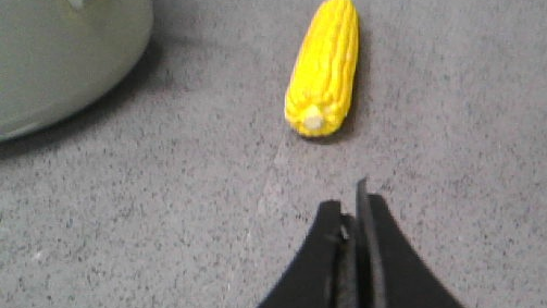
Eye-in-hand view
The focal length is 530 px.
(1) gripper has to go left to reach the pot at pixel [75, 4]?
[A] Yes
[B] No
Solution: [A] Yes
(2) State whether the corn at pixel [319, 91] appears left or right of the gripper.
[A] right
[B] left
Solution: [B] left
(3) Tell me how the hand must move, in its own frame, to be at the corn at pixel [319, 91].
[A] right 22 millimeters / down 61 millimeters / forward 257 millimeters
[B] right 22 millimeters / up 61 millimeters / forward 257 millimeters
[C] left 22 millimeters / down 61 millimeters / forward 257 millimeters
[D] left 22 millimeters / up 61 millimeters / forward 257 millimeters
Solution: [C] left 22 millimeters / down 61 millimeters / forward 257 millimeters
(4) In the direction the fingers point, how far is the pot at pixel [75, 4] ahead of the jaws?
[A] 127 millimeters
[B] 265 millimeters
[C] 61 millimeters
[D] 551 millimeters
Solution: [B] 265 millimeters
